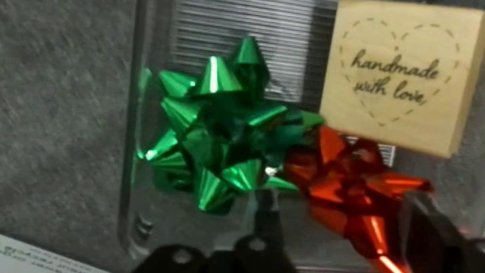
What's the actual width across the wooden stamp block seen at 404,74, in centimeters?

5.4

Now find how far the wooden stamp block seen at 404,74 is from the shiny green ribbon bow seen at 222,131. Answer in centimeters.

6.8

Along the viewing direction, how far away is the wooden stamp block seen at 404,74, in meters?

0.178

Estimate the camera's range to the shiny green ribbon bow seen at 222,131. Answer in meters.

0.178

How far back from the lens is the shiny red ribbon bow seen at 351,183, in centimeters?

17.6

